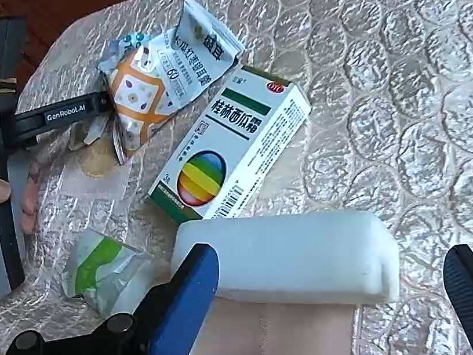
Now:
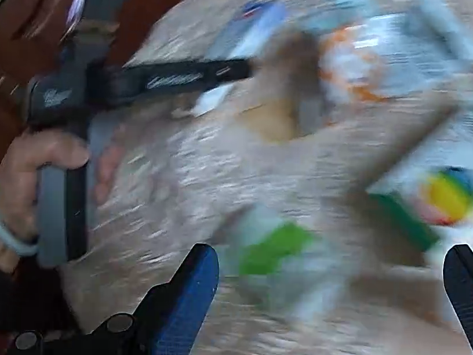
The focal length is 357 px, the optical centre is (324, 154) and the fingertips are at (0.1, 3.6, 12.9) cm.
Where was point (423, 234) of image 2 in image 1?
[183, 219]
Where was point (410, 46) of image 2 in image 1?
[183, 58]
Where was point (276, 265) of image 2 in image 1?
[95, 276]
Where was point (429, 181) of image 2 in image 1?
[181, 170]
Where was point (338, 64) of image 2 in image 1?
[127, 96]
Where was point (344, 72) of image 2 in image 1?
[132, 102]
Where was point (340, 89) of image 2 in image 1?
[133, 118]
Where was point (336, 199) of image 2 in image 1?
[139, 211]
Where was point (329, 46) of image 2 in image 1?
[118, 82]
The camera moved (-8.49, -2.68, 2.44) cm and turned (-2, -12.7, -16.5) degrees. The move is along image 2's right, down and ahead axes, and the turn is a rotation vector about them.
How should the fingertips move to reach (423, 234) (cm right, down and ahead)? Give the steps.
In image 1: (183, 219)
Lens distortion: too large to triangulate
Estimated depth ~ 16.5 cm
Right of the camera ~ 4.8 cm
Down from the camera ~ 3.9 cm
From the fingertips = (right, down, depth) - fingertips = (4.8, 3.9, 16.5) - (0.1, 3.6, 12.9) = (4.7, 0.3, 3.6) cm
Would closing now pinch that exact spot? no
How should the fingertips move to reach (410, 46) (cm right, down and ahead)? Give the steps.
In image 1: (183, 58)
Lens distortion: too large to triangulate
Estimated depth ~ 23.9 cm
Right of the camera ~ 6.1 cm
Down from the camera ~ -7.6 cm
From the fingertips = (right, down, depth) - fingertips = (6.1, -7.6, 23.9) - (0.1, 3.6, 12.9) = (6.0, -11.2, 11.0) cm
Would closing now pinch that exact spot? no
